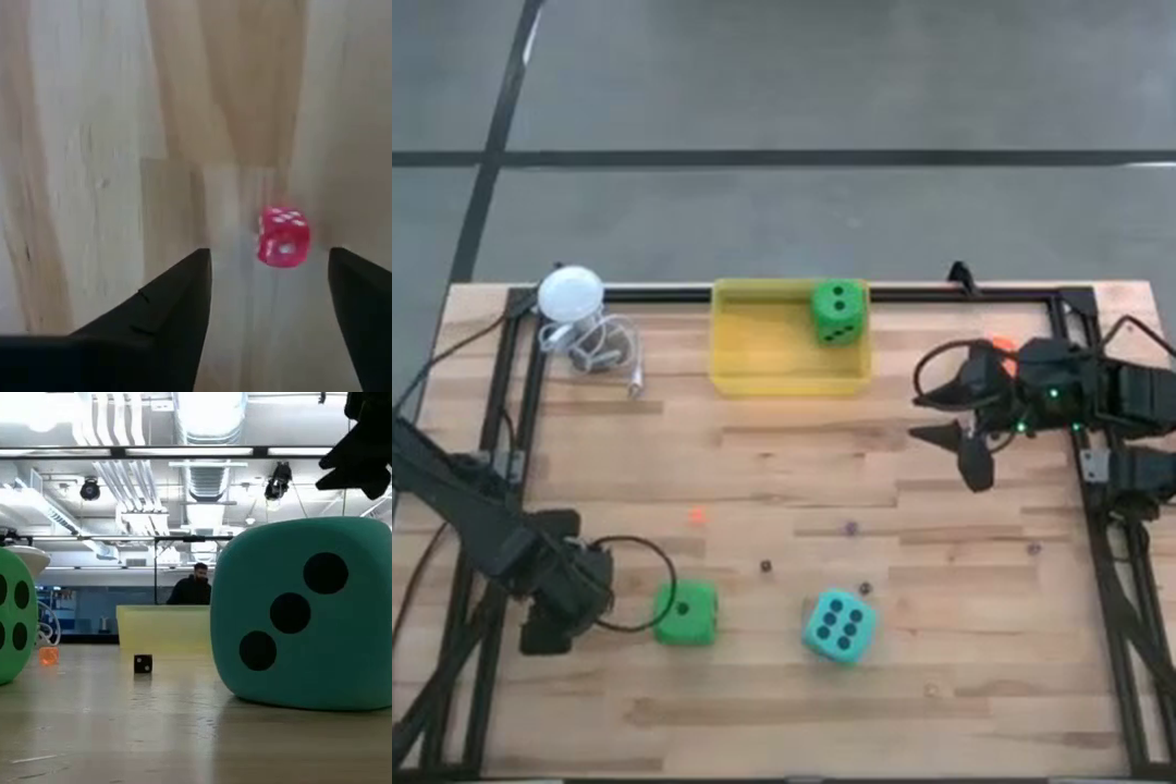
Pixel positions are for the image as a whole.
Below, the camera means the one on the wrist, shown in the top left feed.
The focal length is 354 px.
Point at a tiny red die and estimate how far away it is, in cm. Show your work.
Location: (283, 236)
Edges: (283, 207), (283, 267)
Span in the image = 267 - 207 = 60 px
Real span ≈ 1.9 cm
Distance = focal length × real span / span in the image = 354 × 1.9 / 60 = 11.2 cm
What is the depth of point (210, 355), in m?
0.13
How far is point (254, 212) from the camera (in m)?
0.11
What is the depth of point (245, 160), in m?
0.10
